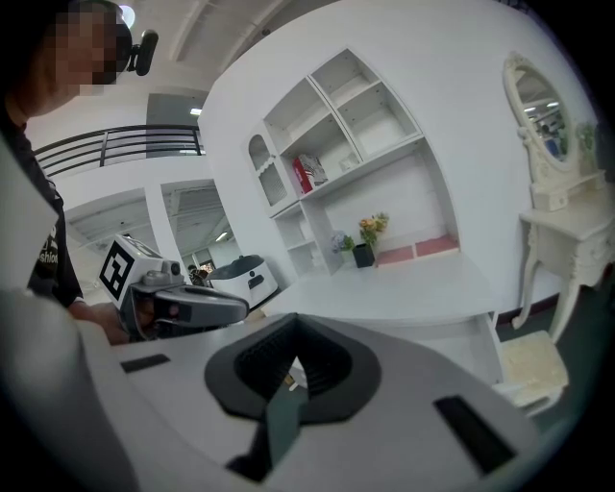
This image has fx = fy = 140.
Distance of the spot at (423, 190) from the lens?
About 62.9 centimetres.

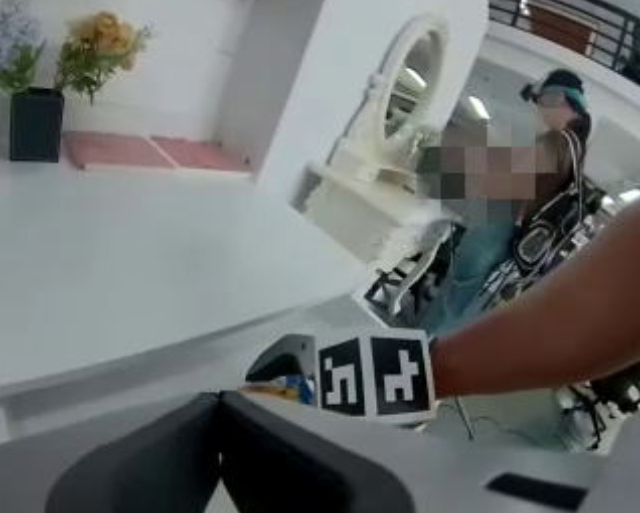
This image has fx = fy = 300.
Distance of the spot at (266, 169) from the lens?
About 73.9 centimetres.

